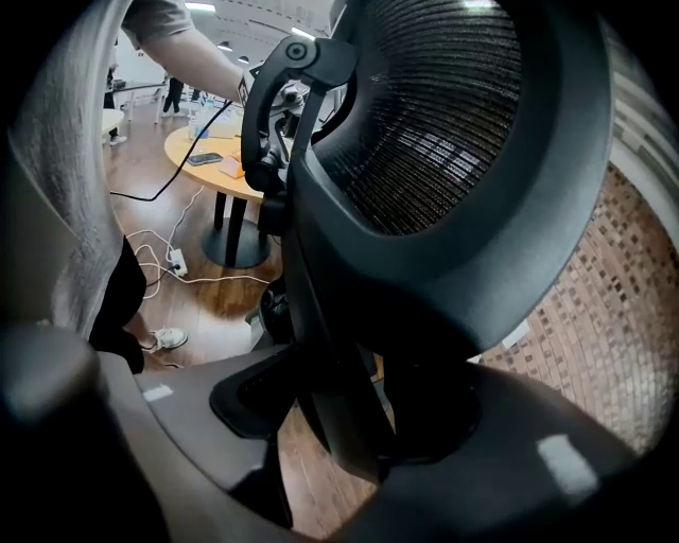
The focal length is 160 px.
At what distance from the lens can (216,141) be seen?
0.544 metres

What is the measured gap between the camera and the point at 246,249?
1146 mm

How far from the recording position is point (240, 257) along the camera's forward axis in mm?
1076

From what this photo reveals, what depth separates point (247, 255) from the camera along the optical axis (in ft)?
3.689

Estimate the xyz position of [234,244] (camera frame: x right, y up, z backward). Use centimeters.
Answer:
(-66.5, 16.0, -89.4)

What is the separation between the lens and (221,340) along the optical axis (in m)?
0.736

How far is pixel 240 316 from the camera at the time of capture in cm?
87.4

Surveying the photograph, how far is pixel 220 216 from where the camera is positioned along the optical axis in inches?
40.55

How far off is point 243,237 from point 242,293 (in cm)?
51.0

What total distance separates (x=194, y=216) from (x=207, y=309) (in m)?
0.815

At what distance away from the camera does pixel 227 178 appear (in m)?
0.462

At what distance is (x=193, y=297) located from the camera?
0.753 m

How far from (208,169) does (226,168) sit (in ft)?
0.225

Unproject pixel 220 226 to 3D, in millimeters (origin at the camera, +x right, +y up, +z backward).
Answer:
(-975, 352, -1093)

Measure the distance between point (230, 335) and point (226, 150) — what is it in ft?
3.125

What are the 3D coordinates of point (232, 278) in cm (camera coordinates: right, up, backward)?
(-73.8, -5.8, -97.5)
